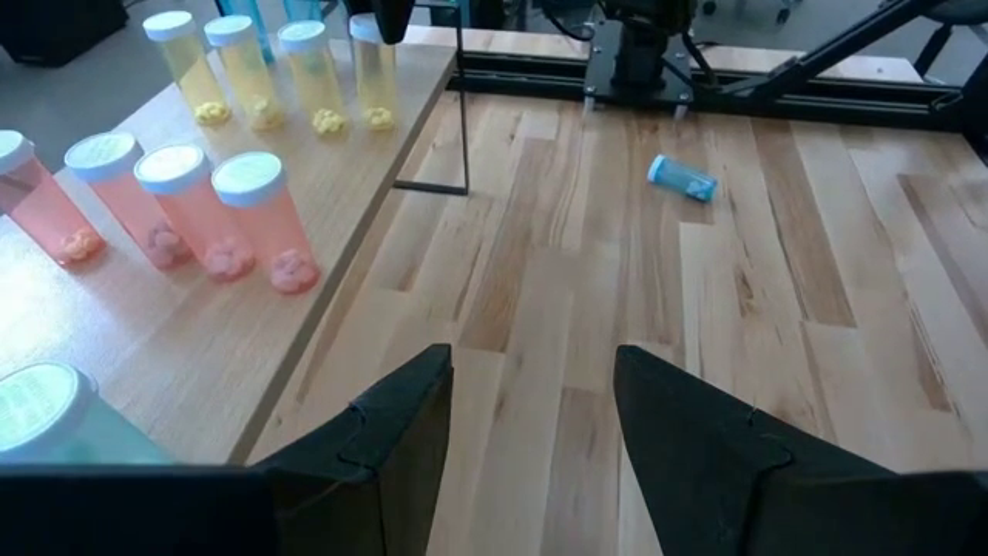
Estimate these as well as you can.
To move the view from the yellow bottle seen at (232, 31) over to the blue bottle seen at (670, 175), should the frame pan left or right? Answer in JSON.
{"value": "right"}

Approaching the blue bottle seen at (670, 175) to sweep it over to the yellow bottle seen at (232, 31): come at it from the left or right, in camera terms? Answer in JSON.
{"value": "right"}

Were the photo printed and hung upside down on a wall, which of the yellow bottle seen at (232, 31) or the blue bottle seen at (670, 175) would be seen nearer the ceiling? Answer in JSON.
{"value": "the blue bottle"}

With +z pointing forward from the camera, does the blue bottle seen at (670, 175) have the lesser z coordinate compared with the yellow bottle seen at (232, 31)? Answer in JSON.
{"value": "no"}

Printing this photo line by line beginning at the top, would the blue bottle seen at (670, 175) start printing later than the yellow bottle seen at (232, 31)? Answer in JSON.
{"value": "yes"}

